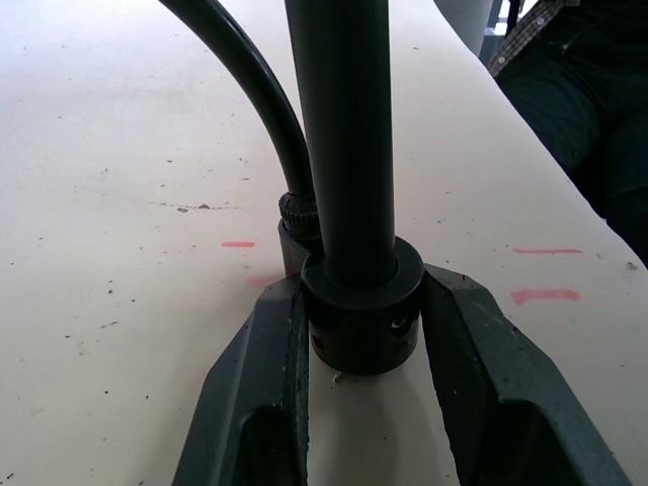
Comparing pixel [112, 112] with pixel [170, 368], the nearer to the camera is pixel [170, 368].
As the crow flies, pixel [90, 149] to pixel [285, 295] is 144 millimeters.
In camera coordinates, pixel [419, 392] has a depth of 98 millimeters.
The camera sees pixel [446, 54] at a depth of 251 millimeters.
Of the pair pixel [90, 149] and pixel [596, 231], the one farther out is pixel [90, 149].
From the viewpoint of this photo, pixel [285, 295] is 81 millimeters away.
